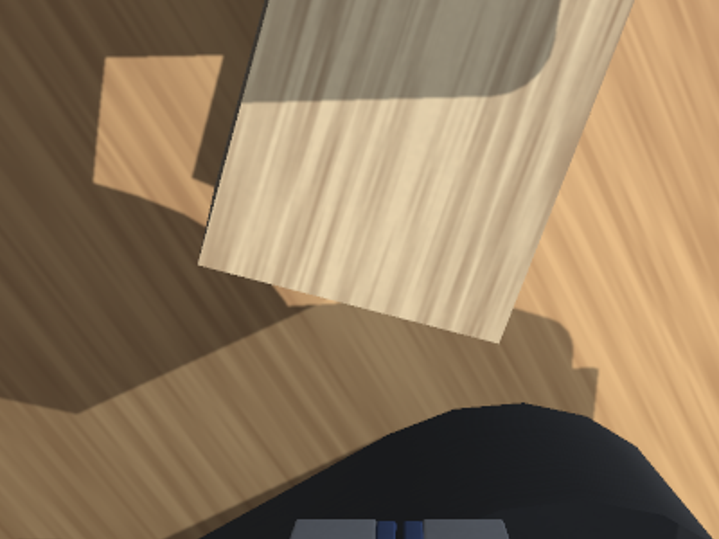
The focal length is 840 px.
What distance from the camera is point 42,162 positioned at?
0.104m

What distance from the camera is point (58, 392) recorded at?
0.371 feet

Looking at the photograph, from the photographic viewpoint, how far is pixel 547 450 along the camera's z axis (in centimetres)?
10.9

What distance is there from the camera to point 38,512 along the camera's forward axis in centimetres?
11.8

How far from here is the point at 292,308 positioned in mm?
113

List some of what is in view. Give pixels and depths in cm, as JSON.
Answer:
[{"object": "block", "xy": [426, 83], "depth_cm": 7.4}]

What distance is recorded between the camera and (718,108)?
111 millimetres
